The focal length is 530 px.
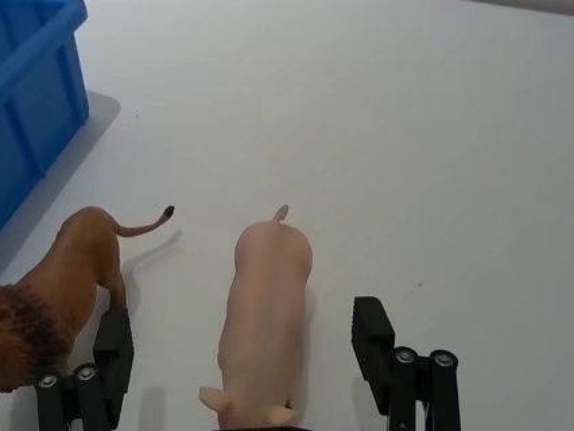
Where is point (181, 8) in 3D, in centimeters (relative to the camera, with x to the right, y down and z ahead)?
(-8.3, -16.4, 40.4)

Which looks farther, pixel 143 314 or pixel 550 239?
pixel 550 239

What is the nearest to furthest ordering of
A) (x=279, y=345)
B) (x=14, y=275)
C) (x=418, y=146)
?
1. (x=279, y=345)
2. (x=14, y=275)
3. (x=418, y=146)

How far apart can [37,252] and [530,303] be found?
225 mm

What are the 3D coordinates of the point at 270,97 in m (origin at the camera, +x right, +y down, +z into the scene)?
(-0.011, -0.075, 0.336)

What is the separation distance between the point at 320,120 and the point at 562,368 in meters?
0.18

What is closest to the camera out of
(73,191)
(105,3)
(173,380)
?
(173,380)

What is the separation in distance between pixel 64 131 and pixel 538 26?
355 mm

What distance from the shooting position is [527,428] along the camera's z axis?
0.21 meters

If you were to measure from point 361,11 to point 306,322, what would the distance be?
11.11 inches

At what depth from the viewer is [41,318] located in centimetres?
15.6

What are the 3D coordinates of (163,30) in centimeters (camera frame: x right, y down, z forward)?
(-9.2, -13.9, 38.2)

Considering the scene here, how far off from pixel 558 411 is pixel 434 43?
0.27 m

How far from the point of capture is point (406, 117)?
1.087 feet

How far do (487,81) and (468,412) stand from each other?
0.23 metres

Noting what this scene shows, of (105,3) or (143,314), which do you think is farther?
(105,3)

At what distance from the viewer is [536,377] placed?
0.22 meters

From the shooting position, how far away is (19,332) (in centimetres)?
14.8

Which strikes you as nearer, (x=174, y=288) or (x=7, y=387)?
(x=7, y=387)

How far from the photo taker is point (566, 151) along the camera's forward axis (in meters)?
0.32

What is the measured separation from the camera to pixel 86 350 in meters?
0.21

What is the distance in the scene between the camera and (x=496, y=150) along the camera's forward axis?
12.45 inches

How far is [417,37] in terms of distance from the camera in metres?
0.40
